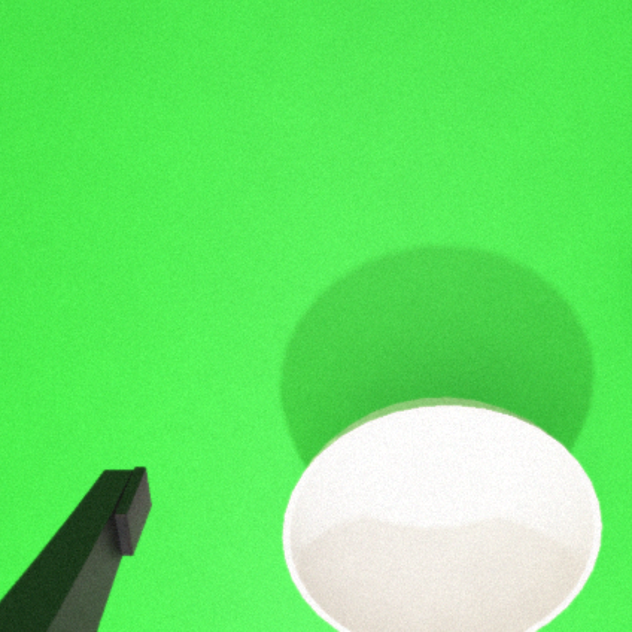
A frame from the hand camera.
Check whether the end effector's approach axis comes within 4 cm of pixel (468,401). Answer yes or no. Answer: no
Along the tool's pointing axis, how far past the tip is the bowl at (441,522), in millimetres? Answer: 158 mm
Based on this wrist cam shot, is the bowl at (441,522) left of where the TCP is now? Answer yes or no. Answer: no
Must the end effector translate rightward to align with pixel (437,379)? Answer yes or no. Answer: yes
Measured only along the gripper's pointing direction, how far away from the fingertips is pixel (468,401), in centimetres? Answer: 13.2 cm
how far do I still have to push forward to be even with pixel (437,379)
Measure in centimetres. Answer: 16.6 cm
